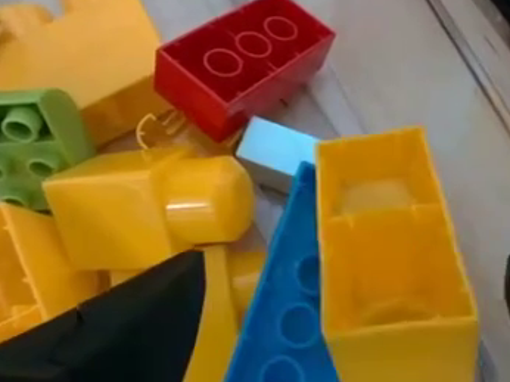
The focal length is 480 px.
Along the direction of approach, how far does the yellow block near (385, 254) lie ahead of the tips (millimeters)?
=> 13 millimeters.
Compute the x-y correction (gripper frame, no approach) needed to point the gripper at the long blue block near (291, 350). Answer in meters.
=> Left: 0.017 meters / down: 0.037 meters.
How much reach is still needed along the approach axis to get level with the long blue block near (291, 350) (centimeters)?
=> 1.8 centimeters.
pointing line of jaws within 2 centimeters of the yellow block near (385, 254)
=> Yes.
